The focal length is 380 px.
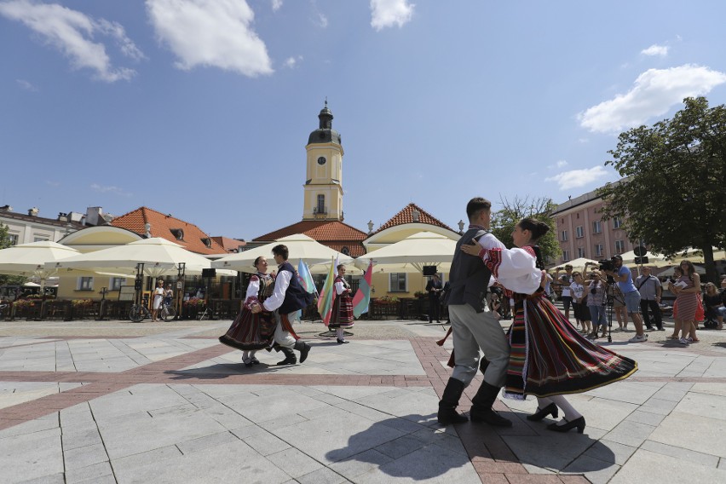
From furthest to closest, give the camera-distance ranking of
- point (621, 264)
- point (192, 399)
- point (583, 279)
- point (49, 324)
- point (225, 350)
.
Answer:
point (49, 324) → point (583, 279) → point (621, 264) → point (225, 350) → point (192, 399)

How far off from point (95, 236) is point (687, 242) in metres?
36.1

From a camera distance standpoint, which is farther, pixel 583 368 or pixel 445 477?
pixel 583 368

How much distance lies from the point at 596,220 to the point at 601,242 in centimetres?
275

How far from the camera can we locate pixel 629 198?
19234 millimetres

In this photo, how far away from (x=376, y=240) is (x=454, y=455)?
24.5 meters

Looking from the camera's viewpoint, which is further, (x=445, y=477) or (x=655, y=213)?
(x=655, y=213)

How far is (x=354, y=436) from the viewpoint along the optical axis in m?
2.66

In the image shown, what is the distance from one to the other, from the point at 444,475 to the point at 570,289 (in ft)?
34.0

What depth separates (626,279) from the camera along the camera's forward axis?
8.55 meters

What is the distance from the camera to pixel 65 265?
1416 cm

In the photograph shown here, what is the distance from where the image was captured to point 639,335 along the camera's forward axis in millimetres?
8281

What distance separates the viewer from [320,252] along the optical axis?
14.4m

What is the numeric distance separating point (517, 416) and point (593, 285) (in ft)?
23.9

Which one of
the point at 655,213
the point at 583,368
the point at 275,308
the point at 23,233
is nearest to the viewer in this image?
the point at 583,368

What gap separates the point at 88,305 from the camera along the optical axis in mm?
15070

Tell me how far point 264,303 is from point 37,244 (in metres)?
17.5

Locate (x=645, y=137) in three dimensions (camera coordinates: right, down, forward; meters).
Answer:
(14.37, -5.31, 19.14)

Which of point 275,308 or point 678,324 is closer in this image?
point 275,308

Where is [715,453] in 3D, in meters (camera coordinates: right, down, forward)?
(2.20, 1.32, 2.35)

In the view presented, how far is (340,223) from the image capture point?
3553 cm

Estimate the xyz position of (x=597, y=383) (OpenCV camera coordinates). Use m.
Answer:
(1.59, 0.96, 2.55)

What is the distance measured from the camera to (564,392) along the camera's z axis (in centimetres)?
255
